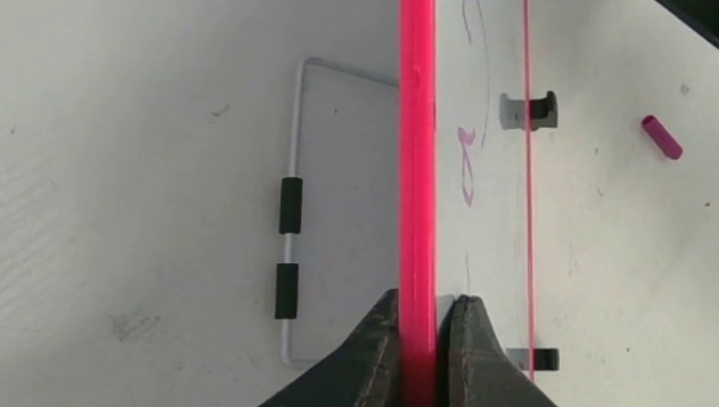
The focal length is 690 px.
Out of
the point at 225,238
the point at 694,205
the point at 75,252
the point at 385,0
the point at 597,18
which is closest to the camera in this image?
the point at 75,252

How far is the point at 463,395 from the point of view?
88mm

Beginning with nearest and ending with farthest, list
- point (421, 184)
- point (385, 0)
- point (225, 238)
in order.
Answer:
point (421, 184) < point (225, 238) < point (385, 0)

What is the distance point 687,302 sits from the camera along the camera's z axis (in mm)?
510

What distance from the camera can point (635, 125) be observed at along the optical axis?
49.7 centimetres

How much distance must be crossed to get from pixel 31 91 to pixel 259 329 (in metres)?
0.137

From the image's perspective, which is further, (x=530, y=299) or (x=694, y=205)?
(x=694, y=205)

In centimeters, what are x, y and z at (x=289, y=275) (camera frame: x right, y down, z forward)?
(-3.2, 3.5, 33.9)

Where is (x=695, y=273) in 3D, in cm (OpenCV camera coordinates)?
(27.0, 5.6, 52.1)

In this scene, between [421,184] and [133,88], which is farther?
[133,88]

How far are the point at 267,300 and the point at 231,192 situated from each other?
0.053m

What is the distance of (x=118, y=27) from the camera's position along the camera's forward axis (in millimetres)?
314

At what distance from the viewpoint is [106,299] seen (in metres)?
0.298

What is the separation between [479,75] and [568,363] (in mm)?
314

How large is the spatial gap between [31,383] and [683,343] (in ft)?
1.439

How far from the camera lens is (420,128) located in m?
0.117

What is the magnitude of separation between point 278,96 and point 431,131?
240 mm

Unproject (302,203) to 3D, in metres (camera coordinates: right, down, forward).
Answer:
(-0.027, 0.000, 0.348)

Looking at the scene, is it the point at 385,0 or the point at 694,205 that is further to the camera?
the point at 694,205

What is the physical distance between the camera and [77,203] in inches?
11.71

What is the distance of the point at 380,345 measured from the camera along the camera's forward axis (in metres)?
0.109

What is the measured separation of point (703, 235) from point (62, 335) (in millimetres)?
467

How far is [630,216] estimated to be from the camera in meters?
0.484
